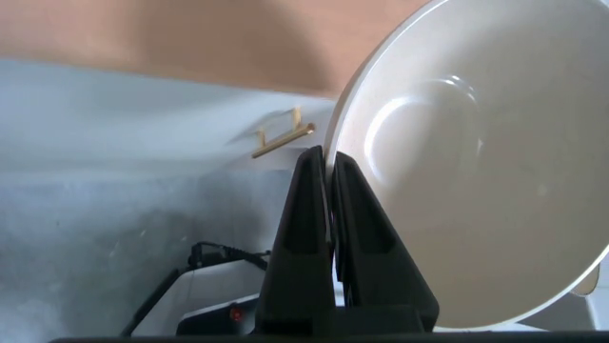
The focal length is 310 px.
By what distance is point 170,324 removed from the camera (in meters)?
0.655

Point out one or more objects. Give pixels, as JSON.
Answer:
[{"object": "bowl", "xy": [476, 163]}]

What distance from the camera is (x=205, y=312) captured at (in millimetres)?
681

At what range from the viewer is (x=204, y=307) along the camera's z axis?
2.272 ft
